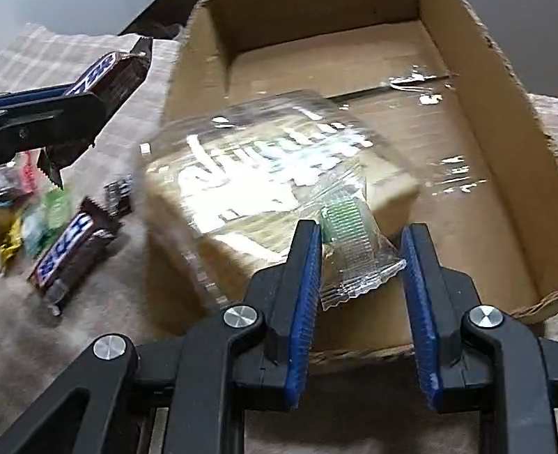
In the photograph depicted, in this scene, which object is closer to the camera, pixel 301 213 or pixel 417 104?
pixel 301 213

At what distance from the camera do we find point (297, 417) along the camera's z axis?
18.5cm

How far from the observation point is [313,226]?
0.121 meters

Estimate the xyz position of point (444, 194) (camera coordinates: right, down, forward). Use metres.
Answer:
(0.086, -0.015, 0.213)

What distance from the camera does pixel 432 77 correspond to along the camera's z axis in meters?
0.253

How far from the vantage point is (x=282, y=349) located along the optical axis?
8.1 centimetres

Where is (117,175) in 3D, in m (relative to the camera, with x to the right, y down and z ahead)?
(-0.115, -0.031, 0.288)

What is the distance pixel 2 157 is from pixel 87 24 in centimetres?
55.2

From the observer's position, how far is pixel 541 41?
533 millimetres

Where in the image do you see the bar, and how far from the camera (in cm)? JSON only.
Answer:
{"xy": [111, 73], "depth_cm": 16.9}

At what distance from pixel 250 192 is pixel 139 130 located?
18.6cm

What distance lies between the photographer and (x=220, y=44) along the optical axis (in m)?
0.295

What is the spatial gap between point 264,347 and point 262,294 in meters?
0.016

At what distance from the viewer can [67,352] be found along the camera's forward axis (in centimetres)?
22.7

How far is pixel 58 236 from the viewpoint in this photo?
27.2 cm

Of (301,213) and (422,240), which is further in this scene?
(301,213)

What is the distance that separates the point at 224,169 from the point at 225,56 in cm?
17.7

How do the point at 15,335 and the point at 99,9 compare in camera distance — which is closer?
the point at 15,335
